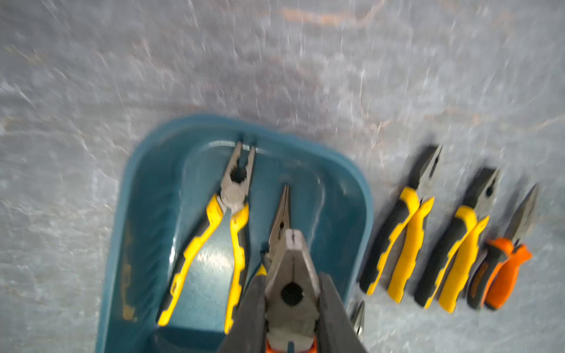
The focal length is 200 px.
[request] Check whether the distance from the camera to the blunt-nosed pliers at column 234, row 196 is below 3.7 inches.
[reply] no
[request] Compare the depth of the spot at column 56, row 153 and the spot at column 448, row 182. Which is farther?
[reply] the spot at column 448, row 182
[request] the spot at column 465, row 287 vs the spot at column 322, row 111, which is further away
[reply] the spot at column 465, row 287
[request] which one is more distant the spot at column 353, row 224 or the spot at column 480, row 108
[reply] the spot at column 480, row 108
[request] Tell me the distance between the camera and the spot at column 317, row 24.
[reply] 7.0 inches
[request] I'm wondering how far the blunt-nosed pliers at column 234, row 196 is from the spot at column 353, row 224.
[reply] 4.0 inches
